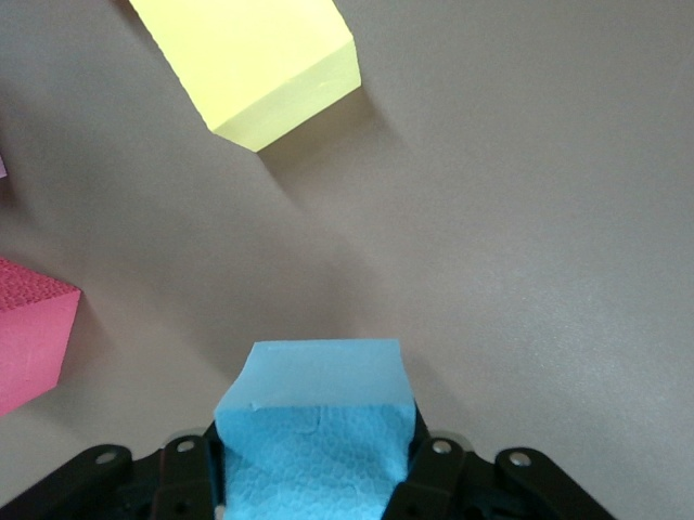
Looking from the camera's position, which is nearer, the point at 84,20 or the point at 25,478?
the point at 84,20

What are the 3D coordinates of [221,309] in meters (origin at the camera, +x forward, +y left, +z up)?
(0.224, 0.069, -0.024)

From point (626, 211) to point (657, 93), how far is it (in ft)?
0.182

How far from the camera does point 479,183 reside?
206 mm

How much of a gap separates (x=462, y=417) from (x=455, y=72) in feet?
0.574

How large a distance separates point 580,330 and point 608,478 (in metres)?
0.083

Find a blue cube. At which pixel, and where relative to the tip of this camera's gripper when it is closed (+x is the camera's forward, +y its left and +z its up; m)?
[315, 418], offset (-0.049, -0.001, 0.020)

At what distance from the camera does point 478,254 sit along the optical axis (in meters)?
0.210

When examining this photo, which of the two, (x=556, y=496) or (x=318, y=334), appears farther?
(x=318, y=334)

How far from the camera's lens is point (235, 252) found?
0.219 meters

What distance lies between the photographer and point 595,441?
0.218 m

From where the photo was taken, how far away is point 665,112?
195 mm

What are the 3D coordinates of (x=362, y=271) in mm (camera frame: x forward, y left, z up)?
(216, -6, -3)

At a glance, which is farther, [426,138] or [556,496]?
[426,138]

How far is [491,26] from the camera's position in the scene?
0.196 m

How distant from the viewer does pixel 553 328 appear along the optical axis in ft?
0.696

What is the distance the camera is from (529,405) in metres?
0.218

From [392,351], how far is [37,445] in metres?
0.229
